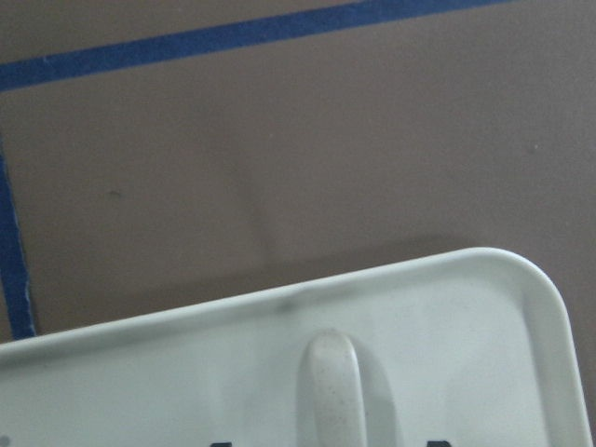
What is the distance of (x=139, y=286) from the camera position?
6.34 inches

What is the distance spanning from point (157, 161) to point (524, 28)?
157 millimetres

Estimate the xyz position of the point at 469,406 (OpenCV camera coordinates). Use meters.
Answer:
(0.067, 0.071, 0.170)

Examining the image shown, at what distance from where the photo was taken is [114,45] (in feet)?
0.53

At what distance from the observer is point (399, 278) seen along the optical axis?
16.8 centimetres

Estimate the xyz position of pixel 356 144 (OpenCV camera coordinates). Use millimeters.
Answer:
(23, -32, 169)

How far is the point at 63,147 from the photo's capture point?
16.0cm

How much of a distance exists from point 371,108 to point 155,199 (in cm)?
9.0

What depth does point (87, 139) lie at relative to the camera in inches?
6.32

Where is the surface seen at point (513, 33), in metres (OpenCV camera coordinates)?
(0.088, -0.078, 0.176)

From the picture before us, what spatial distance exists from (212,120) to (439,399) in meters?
0.14

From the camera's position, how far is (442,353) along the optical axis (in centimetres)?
17.0

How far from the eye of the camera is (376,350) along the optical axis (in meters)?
0.17

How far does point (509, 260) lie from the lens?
17.2 centimetres

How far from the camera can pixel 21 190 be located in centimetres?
15.8

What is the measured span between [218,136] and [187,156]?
0.046 ft

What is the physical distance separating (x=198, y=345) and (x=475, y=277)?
0.361 ft

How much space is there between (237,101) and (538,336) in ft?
0.49
